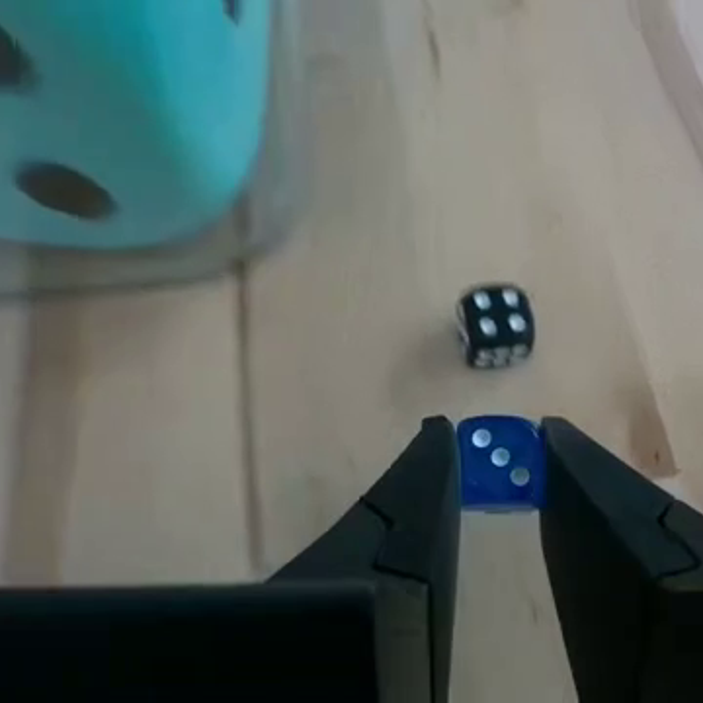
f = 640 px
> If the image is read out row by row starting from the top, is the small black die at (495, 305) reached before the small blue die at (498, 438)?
Yes
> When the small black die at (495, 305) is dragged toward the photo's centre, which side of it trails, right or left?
Right
